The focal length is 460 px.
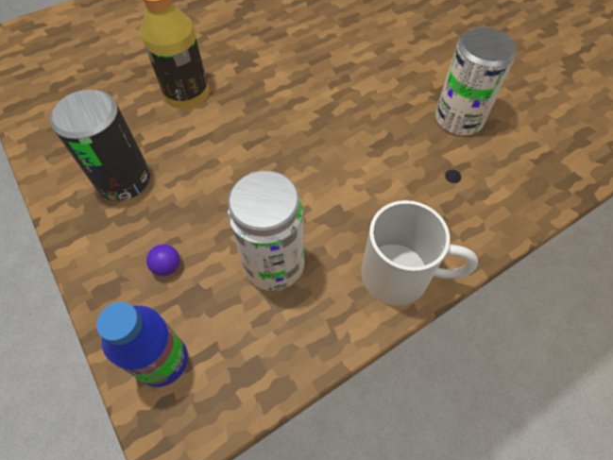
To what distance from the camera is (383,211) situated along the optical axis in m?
0.44

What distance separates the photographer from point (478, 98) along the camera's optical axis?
54.0cm

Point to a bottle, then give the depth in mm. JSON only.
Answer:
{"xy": [142, 344], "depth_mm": 371}

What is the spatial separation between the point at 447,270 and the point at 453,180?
139 mm

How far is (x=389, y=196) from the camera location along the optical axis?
0.56m

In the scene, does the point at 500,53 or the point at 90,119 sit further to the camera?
the point at 500,53

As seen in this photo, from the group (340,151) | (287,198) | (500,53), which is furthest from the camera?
(340,151)

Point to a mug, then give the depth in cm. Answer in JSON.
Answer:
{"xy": [408, 247], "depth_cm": 51.5}

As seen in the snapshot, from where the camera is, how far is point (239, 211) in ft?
1.28

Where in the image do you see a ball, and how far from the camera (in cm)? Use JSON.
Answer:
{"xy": [162, 260], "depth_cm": 48.2}

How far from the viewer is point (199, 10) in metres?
0.73

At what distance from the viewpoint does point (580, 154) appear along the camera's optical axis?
1.921 feet

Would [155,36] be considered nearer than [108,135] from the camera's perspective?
No

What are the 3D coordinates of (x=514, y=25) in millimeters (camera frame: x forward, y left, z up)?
(712, -329, 323)

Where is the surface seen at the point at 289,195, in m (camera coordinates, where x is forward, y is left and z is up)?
(0.398, 0.015, 0.030)

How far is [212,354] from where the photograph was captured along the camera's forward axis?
1.528 ft

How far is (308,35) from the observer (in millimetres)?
704

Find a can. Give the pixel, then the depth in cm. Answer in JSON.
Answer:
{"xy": [474, 79], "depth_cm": 51.9}

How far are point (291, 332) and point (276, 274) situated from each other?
6.6 cm

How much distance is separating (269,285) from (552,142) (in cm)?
41.8

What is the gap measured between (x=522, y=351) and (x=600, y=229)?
1.709 feet
